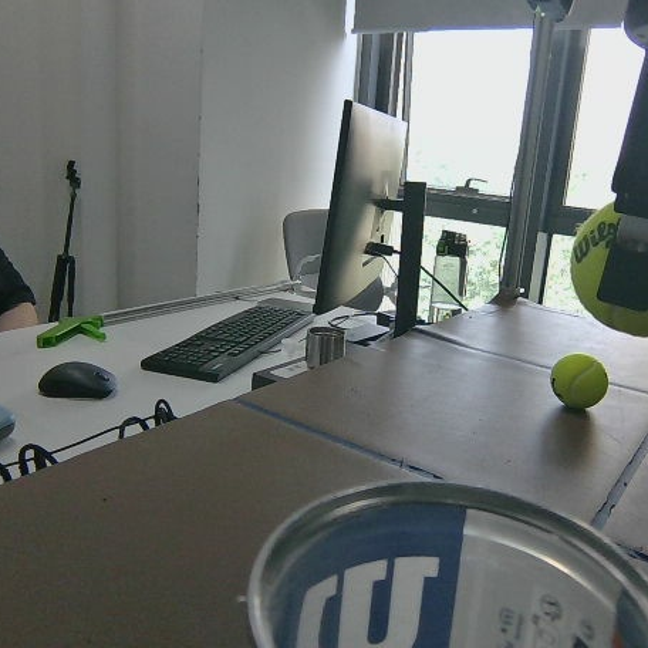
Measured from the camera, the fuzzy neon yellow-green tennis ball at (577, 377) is 78.0 centimeters away.
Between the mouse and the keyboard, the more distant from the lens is the keyboard.
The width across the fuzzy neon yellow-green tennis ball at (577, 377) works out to 6.5 centimeters.
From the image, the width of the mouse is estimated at 5.7 centimeters.
